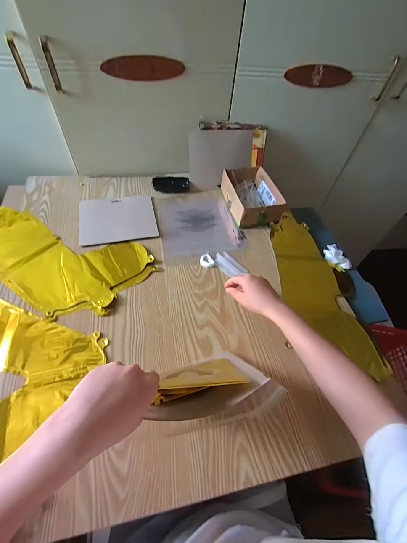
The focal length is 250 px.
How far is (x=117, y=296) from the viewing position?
531 millimetres

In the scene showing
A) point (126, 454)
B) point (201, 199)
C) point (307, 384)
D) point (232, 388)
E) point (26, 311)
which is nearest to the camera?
point (232, 388)

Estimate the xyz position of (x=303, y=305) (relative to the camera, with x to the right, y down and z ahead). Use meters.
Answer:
(0.243, 0.082, 0.600)

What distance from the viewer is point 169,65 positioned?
0.612 metres

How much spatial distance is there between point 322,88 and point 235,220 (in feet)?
1.535

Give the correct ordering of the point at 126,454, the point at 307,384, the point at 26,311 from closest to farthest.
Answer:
1. the point at 126,454
2. the point at 307,384
3. the point at 26,311

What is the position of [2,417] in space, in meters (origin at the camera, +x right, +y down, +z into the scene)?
(-0.318, 0.231, 0.390)

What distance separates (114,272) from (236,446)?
1.356 ft

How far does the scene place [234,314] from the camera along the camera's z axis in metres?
0.528

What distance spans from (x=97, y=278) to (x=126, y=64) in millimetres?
527

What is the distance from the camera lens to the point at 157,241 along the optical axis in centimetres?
63.8

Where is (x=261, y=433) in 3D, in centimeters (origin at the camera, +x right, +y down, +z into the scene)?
(9.4, 26.3, 40.1)

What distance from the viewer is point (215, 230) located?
0.677 metres

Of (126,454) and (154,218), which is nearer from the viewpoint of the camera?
(126,454)

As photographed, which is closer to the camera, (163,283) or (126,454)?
(126,454)

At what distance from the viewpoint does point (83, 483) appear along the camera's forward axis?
1.147 ft

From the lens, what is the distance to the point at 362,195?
146.9 cm

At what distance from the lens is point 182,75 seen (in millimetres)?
640

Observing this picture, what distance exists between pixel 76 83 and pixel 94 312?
56.1cm

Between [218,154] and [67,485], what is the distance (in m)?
0.809

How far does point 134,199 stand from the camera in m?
0.727

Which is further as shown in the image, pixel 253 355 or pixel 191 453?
pixel 253 355

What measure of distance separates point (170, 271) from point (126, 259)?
10.9cm
